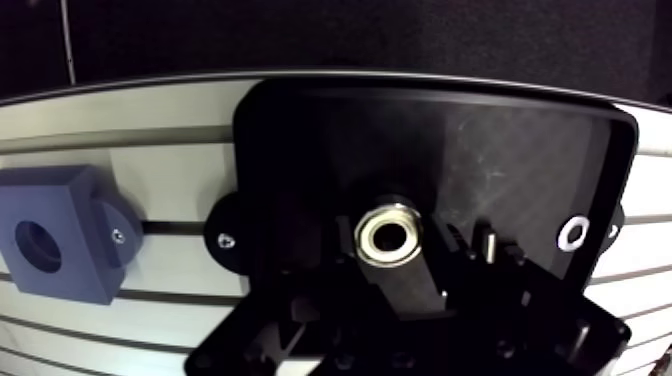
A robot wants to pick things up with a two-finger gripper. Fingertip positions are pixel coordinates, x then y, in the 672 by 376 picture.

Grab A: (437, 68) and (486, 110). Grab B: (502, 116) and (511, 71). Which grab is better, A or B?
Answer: B

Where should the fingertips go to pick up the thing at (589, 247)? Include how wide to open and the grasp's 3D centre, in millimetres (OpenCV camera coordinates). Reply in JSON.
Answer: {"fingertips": [[457, 122], [468, 56]], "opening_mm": 30, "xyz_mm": [61, -44, 153]}

